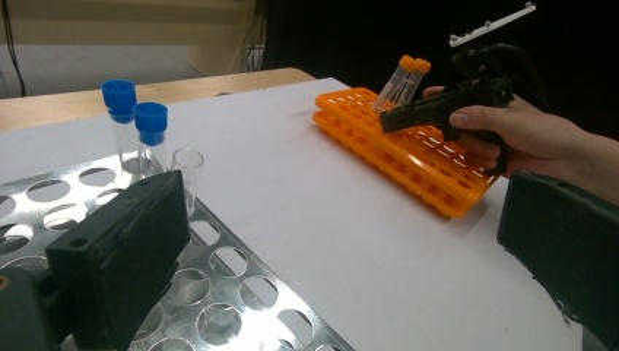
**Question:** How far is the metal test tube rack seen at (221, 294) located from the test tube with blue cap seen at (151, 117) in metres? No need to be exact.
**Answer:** Straight-line distance, the metal test tube rack seen at (221, 294) to the test tube with blue cap seen at (151, 117): 0.09 meters.

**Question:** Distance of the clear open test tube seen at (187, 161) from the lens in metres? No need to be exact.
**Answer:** By my estimate, the clear open test tube seen at (187, 161) is 0.16 meters from the camera.

